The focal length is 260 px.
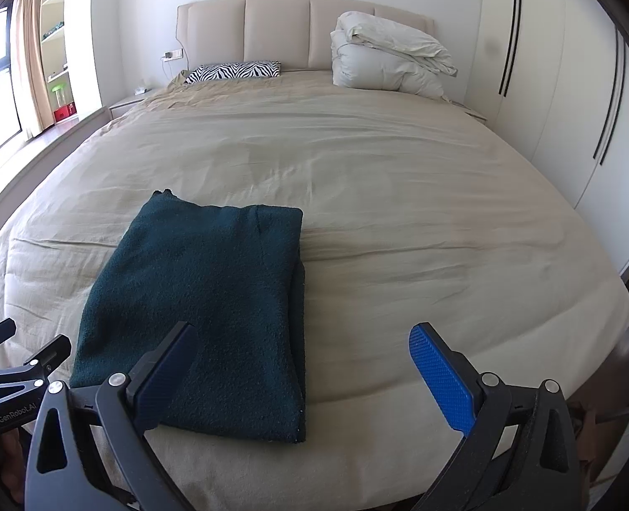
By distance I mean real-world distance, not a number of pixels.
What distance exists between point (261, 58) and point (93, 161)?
1479 millimetres

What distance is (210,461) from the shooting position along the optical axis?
14.7 cm

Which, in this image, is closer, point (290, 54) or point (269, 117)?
point (269, 117)

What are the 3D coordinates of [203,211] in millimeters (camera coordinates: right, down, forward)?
(-137, -55, 296)

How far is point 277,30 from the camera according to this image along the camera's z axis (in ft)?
4.124

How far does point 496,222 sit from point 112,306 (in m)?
0.575

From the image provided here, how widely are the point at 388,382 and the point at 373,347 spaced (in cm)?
3.7

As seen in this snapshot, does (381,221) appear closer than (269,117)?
Yes

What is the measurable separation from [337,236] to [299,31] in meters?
1.781

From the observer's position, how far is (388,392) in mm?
200

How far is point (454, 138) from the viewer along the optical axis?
2.251 ft

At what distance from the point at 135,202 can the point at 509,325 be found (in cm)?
59.1

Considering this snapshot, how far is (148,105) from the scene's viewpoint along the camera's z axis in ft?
2.895

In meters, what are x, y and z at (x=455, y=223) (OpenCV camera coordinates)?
(0.231, -0.052, 0.375)

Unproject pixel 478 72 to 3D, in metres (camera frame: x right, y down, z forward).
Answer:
(1.437, -1.566, 1.471)

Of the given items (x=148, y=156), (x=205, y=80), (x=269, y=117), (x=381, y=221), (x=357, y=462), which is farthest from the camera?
(x=205, y=80)

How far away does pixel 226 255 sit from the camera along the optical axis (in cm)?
23.6

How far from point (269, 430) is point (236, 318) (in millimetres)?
92

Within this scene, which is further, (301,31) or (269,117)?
(301,31)

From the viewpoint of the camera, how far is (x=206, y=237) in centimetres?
24.9

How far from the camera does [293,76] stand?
1.306 meters

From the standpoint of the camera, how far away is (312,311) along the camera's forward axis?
254 millimetres

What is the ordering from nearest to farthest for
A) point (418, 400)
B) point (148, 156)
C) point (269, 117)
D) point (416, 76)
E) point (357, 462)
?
point (357, 462) → point (418, 400) → point (148, 156) → point (269, 117) → point (416, 76)
